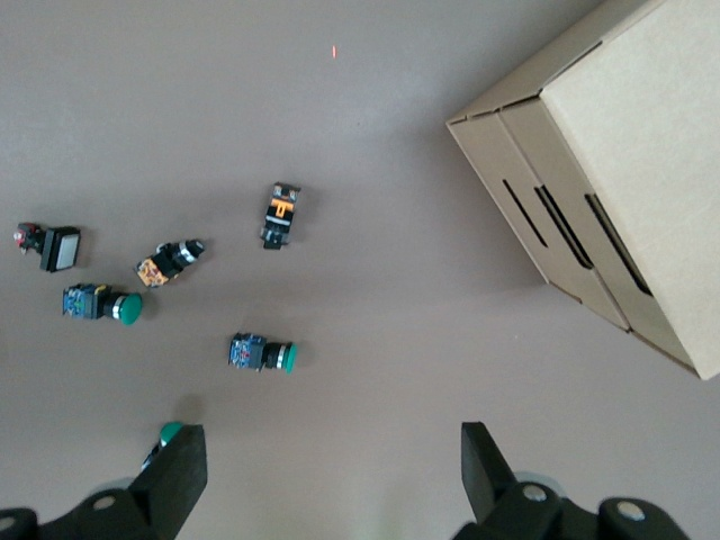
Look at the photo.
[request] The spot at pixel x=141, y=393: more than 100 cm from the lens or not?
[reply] no
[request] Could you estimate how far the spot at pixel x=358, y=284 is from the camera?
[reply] 0.544 m
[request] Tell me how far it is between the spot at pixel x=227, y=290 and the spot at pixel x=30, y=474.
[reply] 0.386 m
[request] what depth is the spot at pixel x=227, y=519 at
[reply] 0.626 m
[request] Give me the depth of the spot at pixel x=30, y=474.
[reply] 0.590 m
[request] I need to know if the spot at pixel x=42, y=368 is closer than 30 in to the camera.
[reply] yes
